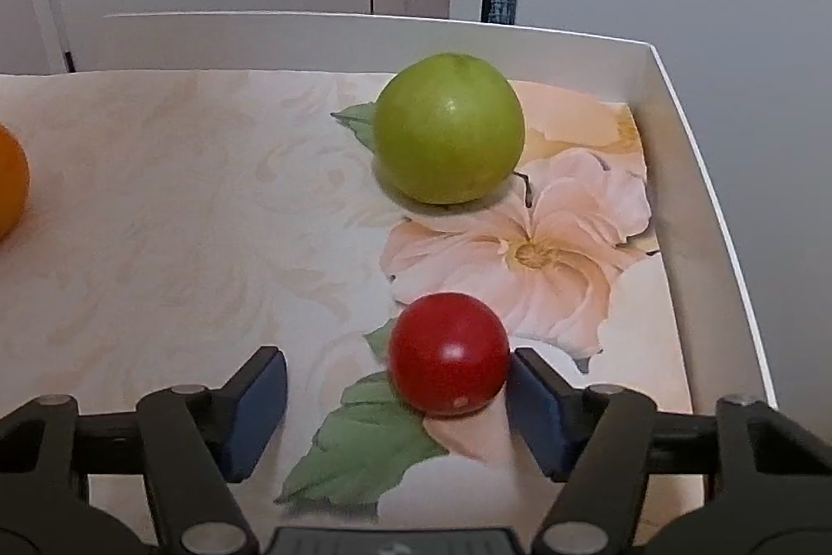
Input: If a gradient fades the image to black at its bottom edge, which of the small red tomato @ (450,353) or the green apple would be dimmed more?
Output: the small red tomato
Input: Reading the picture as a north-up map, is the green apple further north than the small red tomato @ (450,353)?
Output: yes
